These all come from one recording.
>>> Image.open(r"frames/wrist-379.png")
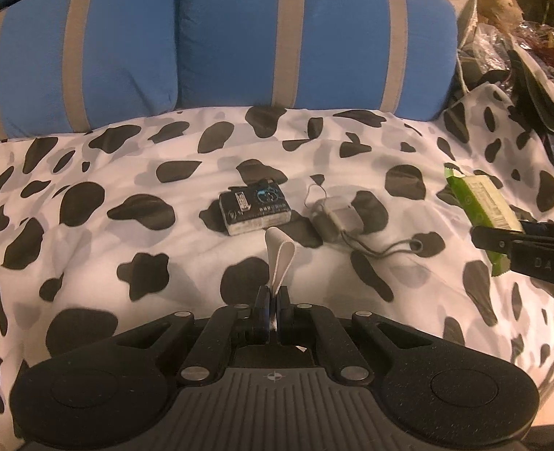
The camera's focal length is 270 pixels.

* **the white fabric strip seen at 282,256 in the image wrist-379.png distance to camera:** 13.1 centimetres
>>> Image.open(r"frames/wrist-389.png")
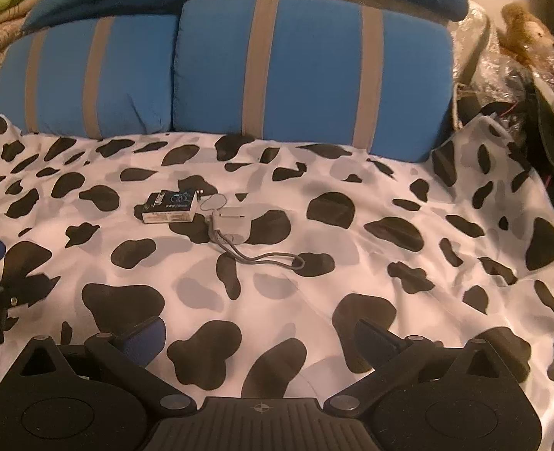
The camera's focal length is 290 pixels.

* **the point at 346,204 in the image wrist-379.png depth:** 31.9 centimetres
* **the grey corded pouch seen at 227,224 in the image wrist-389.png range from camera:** 36.6 centimetres
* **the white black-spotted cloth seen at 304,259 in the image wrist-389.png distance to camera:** 34.0 centimetres
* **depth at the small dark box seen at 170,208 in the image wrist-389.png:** 37.7 centimetres
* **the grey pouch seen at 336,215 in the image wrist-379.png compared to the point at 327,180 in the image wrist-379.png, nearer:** the grey pouch seen at 336,215 in the image wrist-379.png
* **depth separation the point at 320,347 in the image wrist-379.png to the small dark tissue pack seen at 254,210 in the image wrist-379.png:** 21.6 centimetres
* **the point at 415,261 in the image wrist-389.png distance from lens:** 34.6 centimetres
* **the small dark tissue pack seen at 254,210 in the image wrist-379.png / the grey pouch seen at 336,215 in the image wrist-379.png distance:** 9.1 centimetres
